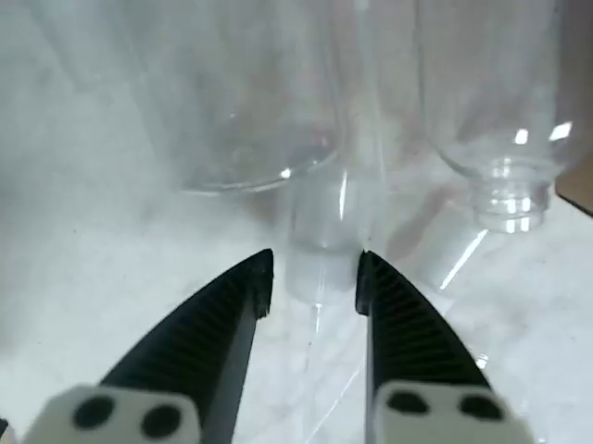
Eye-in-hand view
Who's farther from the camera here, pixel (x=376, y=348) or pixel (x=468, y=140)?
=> pixel (x=468, y=140)
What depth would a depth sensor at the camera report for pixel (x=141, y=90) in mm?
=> 118 millimeters
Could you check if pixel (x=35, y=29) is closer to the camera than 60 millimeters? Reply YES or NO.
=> NO
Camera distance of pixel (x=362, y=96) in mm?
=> 128 millimeters
